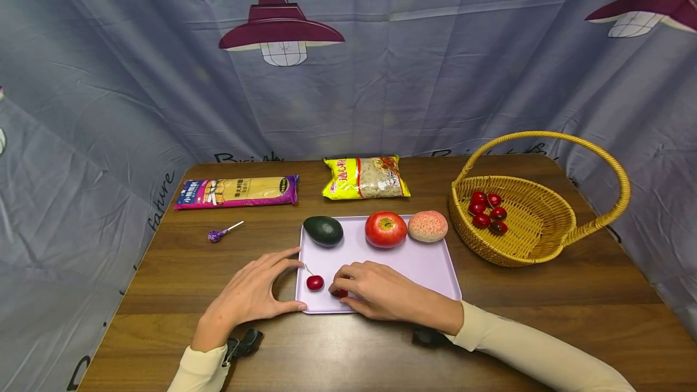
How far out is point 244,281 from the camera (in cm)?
43.2

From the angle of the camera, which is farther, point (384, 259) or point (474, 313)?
point (384, 259)

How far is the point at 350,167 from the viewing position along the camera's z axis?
0.62 m

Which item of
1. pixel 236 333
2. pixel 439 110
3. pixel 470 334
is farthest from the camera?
pixel 439 110

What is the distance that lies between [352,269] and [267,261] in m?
0.17

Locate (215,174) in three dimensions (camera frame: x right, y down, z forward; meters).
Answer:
(-0.333, -0.063, 0.670)

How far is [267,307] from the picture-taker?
424mm

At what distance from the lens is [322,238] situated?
0.51 metres

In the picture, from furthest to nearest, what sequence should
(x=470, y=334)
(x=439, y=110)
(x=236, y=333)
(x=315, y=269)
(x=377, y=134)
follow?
(x=377, y=134) > (x=439, y=110) > (x=315, y=269) > (x=236, y=333) > (x=470, y=334)

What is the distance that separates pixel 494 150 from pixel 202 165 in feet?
2.67

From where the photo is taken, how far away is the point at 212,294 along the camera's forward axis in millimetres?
496

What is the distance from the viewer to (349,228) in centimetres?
56.0

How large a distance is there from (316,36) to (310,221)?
36.9cm

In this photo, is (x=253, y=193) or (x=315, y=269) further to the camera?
(x=253, y=193)

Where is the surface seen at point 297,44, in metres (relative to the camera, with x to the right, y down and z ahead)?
(-0.076, -0.287, 0.438)

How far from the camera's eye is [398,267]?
538 mm

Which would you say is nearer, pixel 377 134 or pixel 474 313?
pixel 474 313

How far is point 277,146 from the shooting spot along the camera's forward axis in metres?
0.66

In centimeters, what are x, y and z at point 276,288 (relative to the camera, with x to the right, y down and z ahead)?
(-12.9, 19.7, 49.5)

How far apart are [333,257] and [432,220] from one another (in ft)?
0.70

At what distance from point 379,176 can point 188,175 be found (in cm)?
50.8

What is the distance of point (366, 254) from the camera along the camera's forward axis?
1.768ft

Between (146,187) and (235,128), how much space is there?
0.26 meters
